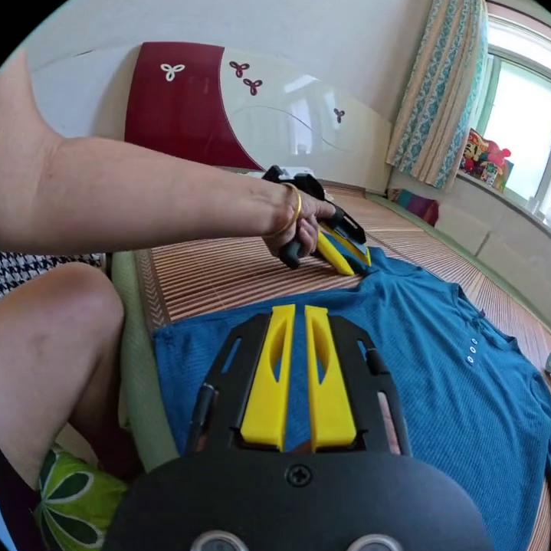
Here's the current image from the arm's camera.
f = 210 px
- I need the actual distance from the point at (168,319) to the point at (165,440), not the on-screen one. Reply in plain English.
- I'd say 154 millimetres.
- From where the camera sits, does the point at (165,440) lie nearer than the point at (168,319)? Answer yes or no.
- Yes.
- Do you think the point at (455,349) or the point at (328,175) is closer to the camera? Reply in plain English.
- It looks like the point at (455,349) is nearer.
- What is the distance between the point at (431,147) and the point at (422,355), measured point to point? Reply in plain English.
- Straight line: 1643 millimetres.
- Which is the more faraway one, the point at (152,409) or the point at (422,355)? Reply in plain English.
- The point at (422,355) is further.
